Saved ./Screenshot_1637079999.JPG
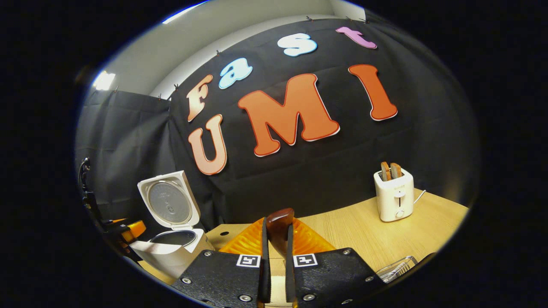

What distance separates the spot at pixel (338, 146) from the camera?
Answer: About 496 millimeters.
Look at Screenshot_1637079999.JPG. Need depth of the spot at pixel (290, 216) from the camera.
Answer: About 115 millimeters.
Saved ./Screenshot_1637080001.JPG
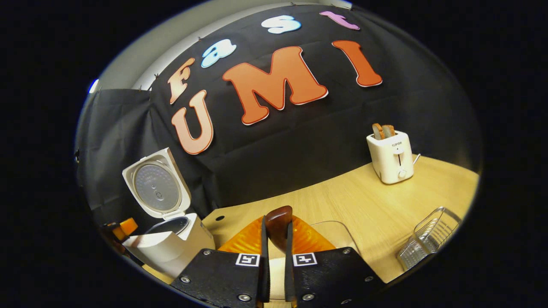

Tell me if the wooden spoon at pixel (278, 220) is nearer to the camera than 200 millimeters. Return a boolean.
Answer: True
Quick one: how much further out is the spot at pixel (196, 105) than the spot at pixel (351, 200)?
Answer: About 200 millimeters.
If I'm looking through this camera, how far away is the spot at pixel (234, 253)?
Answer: About 64 millimeters.
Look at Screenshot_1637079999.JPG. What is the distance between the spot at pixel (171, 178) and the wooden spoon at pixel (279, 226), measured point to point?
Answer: About 464 millimeters.
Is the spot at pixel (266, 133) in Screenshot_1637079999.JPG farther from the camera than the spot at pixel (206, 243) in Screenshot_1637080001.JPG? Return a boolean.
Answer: True
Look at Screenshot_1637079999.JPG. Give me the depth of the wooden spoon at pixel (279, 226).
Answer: About 111 millimeters.
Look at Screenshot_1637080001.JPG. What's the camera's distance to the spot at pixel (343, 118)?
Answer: About 481 millimeters.
